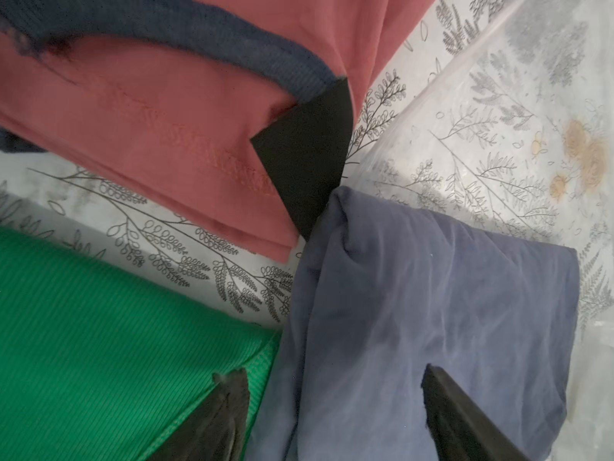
**Question:** Is the point at (533, 417) further away from the camera than the point at (363, 116)?
1. Yes
2. No
**Answer:** 1

**Question:** the point at (340, 354) further than 67 mm from cam
1. No
2. Yes
**Answer:** 2

**Question:** At what distance from the camera does the point at (469, 29) appear?
1. 144 mm
2. 258 mm
3. 80 mm
**Answer:** 1

**Question:** Please tell me the depth of the point at (254, 229) as seen from the camera.
1. 46 mm
2. 90 mm
3. 177 mm
**Answer:** 2

**Question:** What's the distance between the point at (97, 440) and the point at (340, 354)?
1. 46 mm
2. 24 mm
3. 91 mm
4. 177 mm
**Answer:** 3

**Question:** please estimate depth for the point at (323, 33)
1. 373 mm
2. 182 mm
3. 89 mm
**Answer:** 3

